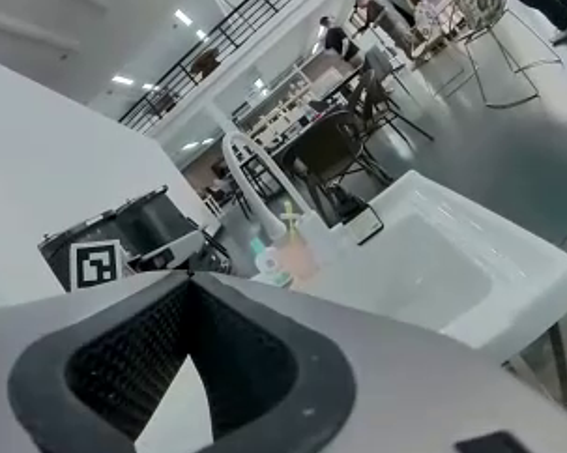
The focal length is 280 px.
Prompt: Give me the range from the camera to the spot at (296, 253).
Response: ~2.2 feet

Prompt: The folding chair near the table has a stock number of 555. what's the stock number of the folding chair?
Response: The folding chair's stock number is 555.

Prompt: Depth-wise, which is further back, the spot at (113, 88) or the spot at (32, 242)?
Response: the spot at (113, 88)

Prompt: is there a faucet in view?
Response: yes, a curved white one

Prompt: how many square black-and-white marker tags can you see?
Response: just one

Prompt: How much further from the lens than the spot at (83, 231) is the spot at (79, 51)?
Response: ~8.4 feet

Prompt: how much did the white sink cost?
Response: Can't tell the sink's price from a photo.

